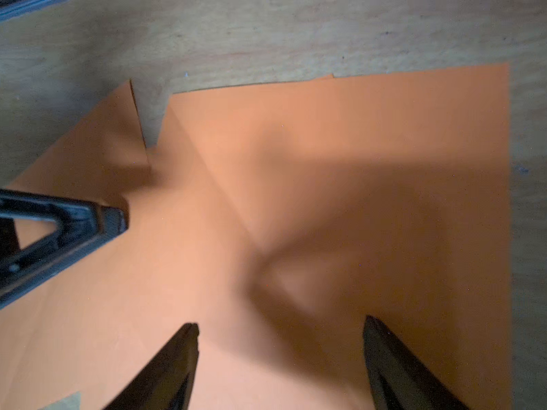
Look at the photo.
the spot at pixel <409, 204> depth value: 3.9 inches
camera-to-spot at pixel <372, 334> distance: 3.4 inches
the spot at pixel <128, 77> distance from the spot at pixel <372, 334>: 9.1 inches
